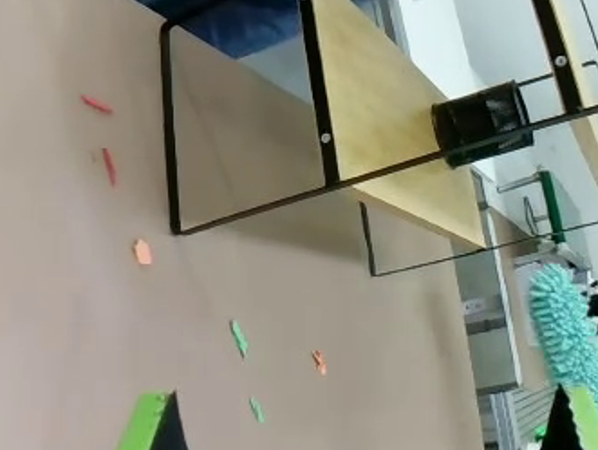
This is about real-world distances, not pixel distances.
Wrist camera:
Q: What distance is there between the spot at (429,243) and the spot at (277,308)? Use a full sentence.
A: From the spot at (429,243) to the spot at (277,308) it is 21.0 in.
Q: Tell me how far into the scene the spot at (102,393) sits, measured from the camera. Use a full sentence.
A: Along the camera's viewing axis, the spot at (102,393) is 17.4 in out.
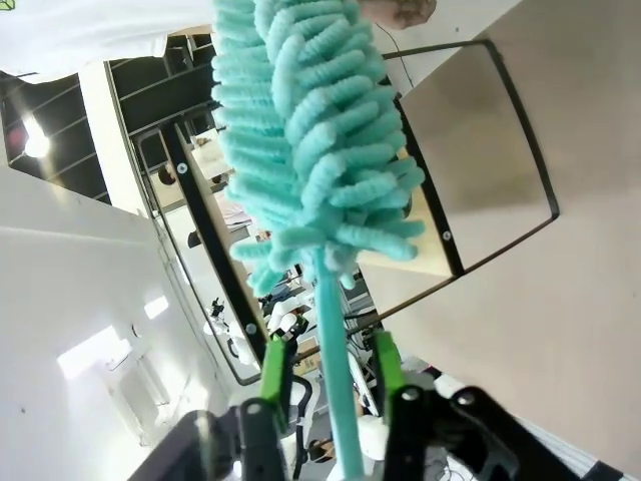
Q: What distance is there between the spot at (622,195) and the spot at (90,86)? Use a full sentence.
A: From the spot at (622,195) to the spot at (90,86) it is 223.0 in.
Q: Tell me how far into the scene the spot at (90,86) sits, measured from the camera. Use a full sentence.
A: Along the camera's viewing axis, the spot at (90,86) is 162.5 in out.
